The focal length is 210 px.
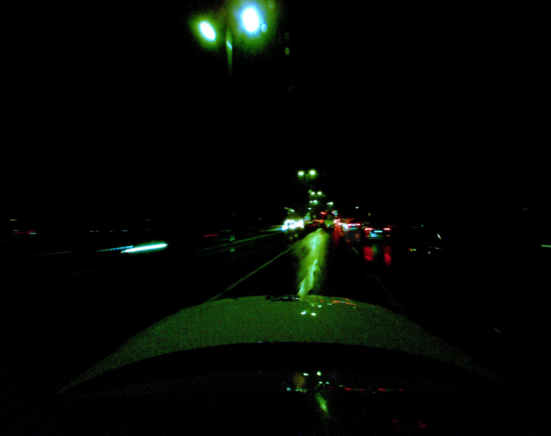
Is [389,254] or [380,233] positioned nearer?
[389,254]

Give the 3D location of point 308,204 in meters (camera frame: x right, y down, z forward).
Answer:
(5.26, -2.16, 37.30)

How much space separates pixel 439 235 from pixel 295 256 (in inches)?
207

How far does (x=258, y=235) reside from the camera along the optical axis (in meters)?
11.5

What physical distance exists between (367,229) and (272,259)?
9.03m

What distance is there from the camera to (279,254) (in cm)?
945

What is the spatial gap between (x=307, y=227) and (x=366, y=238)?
19.5m

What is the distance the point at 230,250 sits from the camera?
9100mm

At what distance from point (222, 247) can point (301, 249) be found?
14.6ft

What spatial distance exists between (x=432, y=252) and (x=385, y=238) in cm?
1177

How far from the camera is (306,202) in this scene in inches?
1474

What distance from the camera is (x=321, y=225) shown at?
3522 centimetres

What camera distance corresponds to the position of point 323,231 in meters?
35.1

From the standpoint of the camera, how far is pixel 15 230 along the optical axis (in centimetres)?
2108

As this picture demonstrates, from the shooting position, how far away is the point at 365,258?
8.00 m

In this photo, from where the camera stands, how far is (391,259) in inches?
310

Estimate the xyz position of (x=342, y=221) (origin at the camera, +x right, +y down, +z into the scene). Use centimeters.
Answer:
(1294, 97, 4193)

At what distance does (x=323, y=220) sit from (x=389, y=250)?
25.2 m

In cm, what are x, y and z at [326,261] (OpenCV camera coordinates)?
(170, 162, 749)
